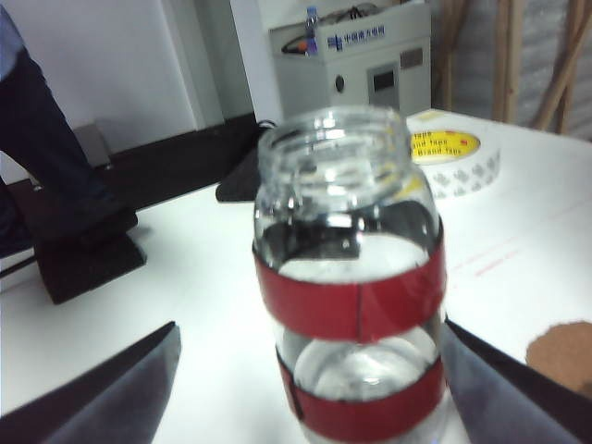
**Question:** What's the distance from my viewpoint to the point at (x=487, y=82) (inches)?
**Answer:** 63.9 in

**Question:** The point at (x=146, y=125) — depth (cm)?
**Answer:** 331.4 cm

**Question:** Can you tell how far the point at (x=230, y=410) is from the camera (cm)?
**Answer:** 20.0 cm

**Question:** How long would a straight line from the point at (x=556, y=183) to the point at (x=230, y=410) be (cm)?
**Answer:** 29.7 cm

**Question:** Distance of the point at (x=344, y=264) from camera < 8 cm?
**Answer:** No

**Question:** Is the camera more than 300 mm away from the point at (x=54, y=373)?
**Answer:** No

